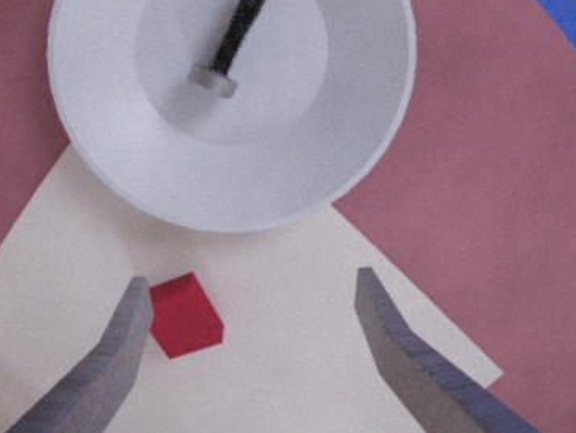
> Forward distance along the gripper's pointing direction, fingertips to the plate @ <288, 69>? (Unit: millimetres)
68 millimetres
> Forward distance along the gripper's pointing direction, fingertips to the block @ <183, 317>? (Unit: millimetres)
51 millimetres
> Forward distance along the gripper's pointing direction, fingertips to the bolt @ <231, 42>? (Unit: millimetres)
57 millimetres
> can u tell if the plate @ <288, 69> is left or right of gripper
right
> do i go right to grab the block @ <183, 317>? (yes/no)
no
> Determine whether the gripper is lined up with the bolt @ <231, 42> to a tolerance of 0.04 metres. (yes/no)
no
